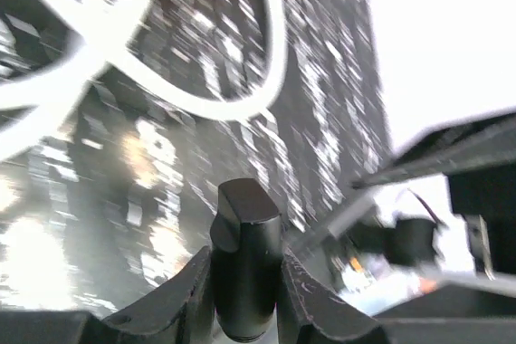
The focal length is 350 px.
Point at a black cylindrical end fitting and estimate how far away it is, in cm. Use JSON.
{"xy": [246, 226], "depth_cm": 10.2}
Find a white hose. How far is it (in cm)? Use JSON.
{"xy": [104, 29], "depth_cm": 25.5}
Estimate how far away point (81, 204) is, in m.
0.290
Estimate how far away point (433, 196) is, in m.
0.830
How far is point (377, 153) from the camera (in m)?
0.725
